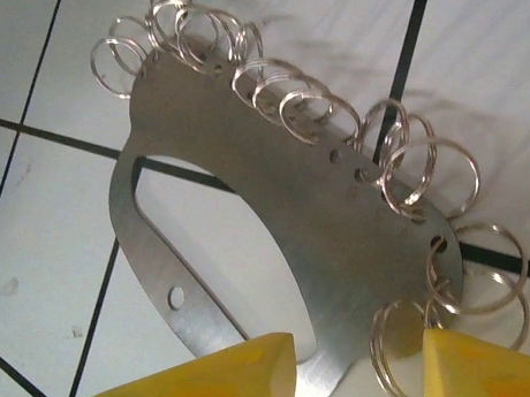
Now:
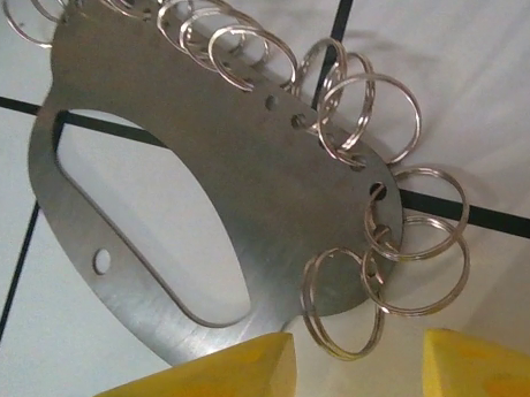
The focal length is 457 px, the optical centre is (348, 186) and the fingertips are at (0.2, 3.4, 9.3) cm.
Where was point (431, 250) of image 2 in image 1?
[492, 303]
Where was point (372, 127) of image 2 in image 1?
[433, 183]
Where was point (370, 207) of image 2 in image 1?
[431, 259]
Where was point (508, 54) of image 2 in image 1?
out of view
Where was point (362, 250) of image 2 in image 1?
[424, 299]
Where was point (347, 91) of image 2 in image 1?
[409, 152]
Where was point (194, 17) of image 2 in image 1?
[267, 82]
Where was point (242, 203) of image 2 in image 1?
[308, 249]
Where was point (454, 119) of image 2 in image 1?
[511, 176]
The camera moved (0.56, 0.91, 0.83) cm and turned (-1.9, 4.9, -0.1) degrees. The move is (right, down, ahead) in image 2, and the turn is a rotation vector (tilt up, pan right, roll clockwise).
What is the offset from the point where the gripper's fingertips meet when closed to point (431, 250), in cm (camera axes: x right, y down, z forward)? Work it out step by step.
Match in image 1: (492, 303)
Lens distortion: small
With the camera's turn undone = (492, 303) rotated by (1.9, -4.9, 0.1) degrees = (449, 285)
Shift in y = 285 - 250 = 35 px
Pixels from centre = 285 - 186 = 99 px
Depth = (focal length * move down - pixels from centre * move ahead) / shift = (457 * 0.91 - 99 * 0.83) / 35 = (415.87 - 82.17) / 35 = 333.7 / 35 = 9.5 cm
Right of the camera = (x - centre x) * depth / focal length = (431 - 348) * 9.5 / 457 = 1.7 cm
Down from the camera = (y - centre y) * depth / focal length = (250 - 186) * 9.5 / 457 = 1.3 cm
Offset = (right, down, depth) - fingertips = (1.7, 1.3, 9.5) - (0.2, 3.4, 9.3) = (1.5, -2.1, 0.2) cm
Is that point where the fingertips would close? maybe
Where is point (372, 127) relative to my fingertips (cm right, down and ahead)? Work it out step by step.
Match in image 1: (433, 183)
Lens distortion: small
With the camera's turn undone = (433, 183) rotated by (1.9, -4.9, 0.1) degrees = (393, 168)
Shift in y = 168 - 127 = 41 px
Pixels from centre = 168 - 186 = -18 px
Depth = (focal length * move down - pixels from centre * move ahead) / shift = (457 * 0.91 - (-18) * 0.83) / 41 = (415.87 - (-14.94)) / 41 = 430.81 / 41 = 10.5 cm
Right of the camera = (x - centre x) * depth / focal length = (372 - 348) * 10.5 / 457 = 0.6 cm
Down from the camera = (y - centre y) * depth / focal length = (127 - 186) * 10.5 / 457 = -1.4 cm
Offset = (right, down, depth) - fingertips = (0.6, -1.4, 10.5) - (0.2, 3.4, 9.3) = (0.4, -4.8, 1.2) cm
Is that point where the fingertips would close? no
